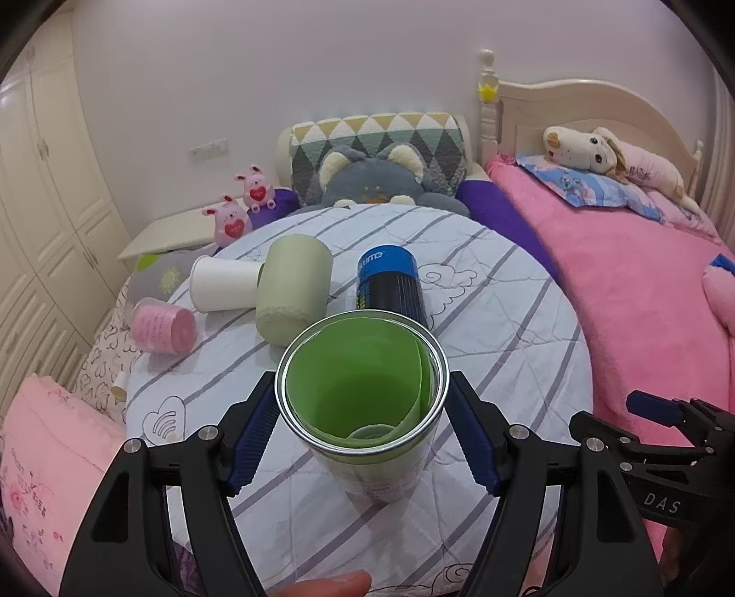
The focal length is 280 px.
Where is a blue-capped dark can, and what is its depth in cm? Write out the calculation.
Pixel: (390, 284)
Edges: (357, 284), (420, 287)
Size in pixels = sqrt((420 - 357)^2 + (287 - 284)^2) = 63 px
Real size ≈ 5.8 cm
Depth = focal length * real size / size in pixels = 280 * 5.8 / 63 = 25.8 cm
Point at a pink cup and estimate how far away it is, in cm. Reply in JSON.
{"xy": [162, 328], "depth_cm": 25.3}
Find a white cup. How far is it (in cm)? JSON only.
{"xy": [225, 284], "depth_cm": 29.2}
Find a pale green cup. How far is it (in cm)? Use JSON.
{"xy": [294, 289], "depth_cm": 25.6}
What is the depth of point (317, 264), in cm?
28.3
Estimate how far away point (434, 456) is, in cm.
18.5
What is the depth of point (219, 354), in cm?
27.9
